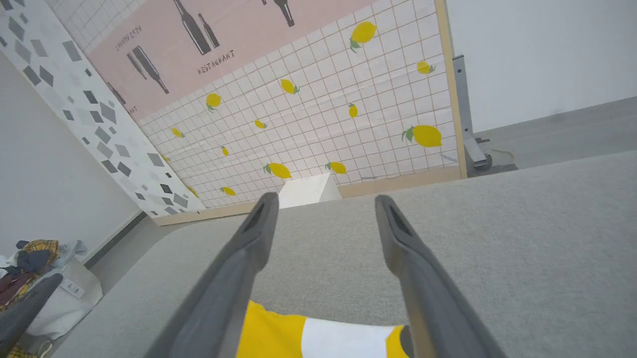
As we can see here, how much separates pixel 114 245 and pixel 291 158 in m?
1.55

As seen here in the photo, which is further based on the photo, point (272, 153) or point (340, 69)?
point (272, 153)

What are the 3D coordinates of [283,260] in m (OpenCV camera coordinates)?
(-0.048, 0.115, 0.345)

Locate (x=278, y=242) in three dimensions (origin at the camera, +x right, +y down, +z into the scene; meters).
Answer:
(-0.062, 0.101, 0.386)

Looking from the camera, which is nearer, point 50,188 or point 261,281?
point 261,281

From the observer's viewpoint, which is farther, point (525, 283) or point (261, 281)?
point (261, 281)

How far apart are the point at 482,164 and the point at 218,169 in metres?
1.07

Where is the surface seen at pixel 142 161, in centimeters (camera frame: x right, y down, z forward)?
(-93.4, -8.7, 128.5)

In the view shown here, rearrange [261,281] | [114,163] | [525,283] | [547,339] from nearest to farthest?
1. [547,339]
2. [525,283]
3. [261,281]
4. [114,163]

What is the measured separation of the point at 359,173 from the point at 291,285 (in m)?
0.70

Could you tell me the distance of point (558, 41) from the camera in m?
0.69

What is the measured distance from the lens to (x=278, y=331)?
225 mm

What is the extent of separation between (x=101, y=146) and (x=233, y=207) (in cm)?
80.5

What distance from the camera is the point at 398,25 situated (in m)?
0.65

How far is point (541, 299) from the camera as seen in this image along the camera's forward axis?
0.19 meters

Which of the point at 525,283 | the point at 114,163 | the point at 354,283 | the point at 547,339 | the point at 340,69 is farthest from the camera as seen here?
the point at 114,163

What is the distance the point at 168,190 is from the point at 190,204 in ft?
0.47

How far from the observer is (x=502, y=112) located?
0.84m

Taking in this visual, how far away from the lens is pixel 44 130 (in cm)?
134.3

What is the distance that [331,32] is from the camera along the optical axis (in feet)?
2.30

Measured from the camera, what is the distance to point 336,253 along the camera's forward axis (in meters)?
0.32

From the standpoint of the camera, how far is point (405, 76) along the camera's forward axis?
2.350 ft

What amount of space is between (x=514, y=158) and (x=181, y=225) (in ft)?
5.65
